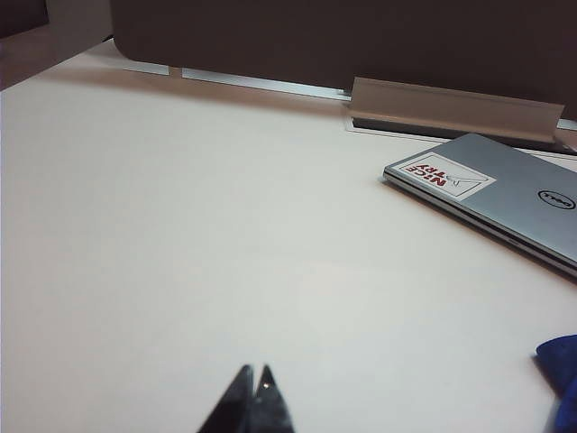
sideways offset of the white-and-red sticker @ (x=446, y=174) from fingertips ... 184 millimetres right
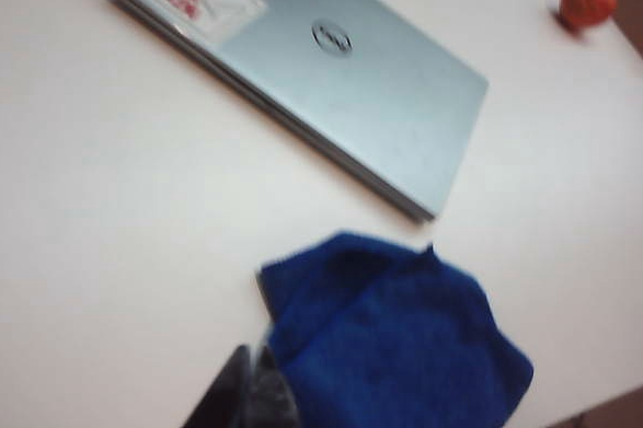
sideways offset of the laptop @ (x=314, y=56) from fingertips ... 17 millimetres right
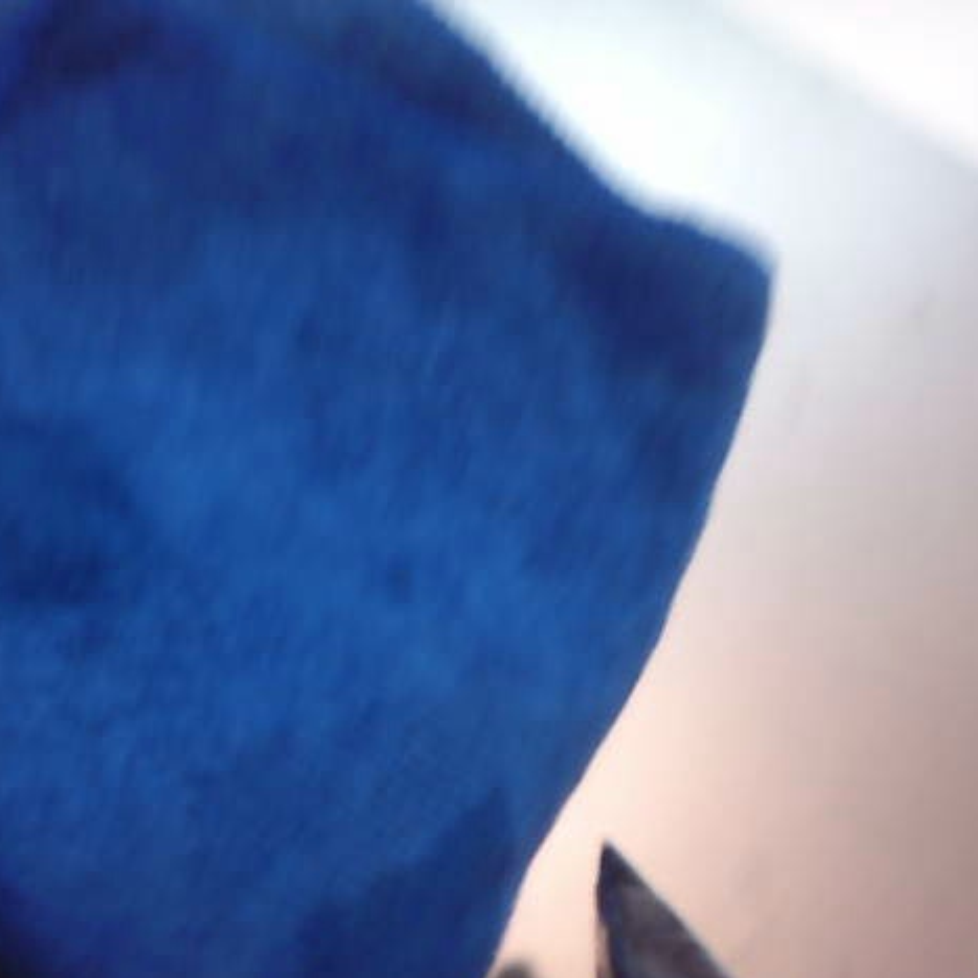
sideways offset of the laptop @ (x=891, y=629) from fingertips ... 97 millimetres right
